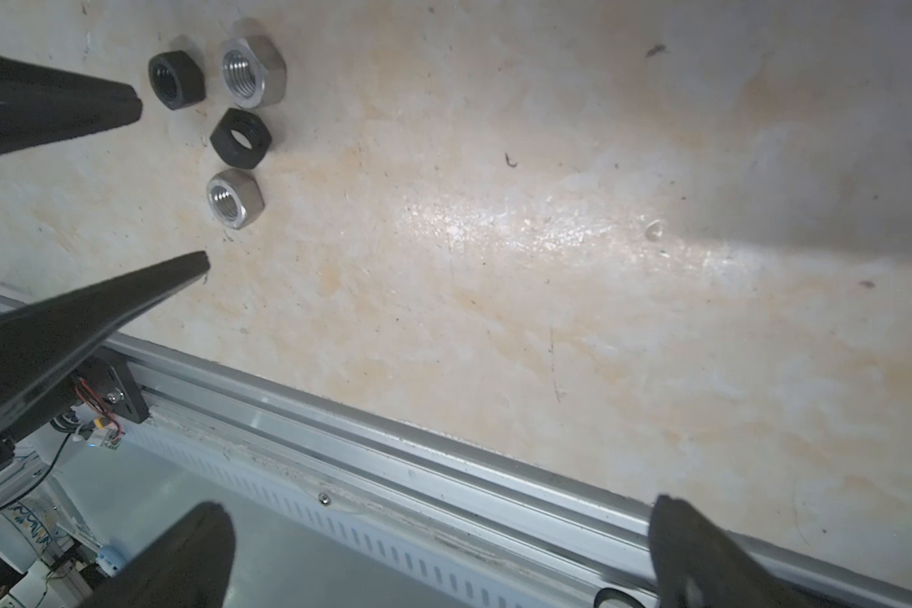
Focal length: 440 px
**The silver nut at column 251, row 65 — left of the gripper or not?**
yes

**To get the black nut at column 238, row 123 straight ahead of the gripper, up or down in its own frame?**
up

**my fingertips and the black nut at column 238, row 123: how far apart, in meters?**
0.160 meters

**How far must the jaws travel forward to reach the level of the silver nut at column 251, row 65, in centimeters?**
12.3 centimeters

